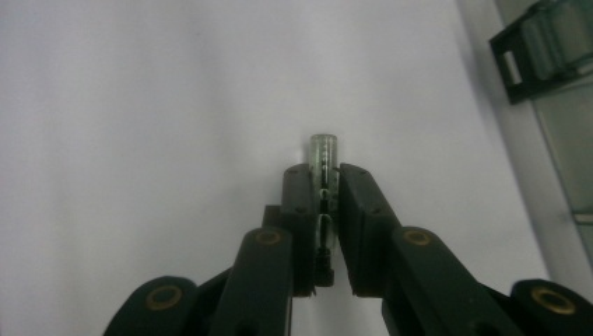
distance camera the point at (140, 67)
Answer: 121 mm.
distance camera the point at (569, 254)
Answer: 113 mm.
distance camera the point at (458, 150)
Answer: 117 mm.
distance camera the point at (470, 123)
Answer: 119 mm.
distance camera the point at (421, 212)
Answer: 114 mm.
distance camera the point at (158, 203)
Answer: 114 mm.
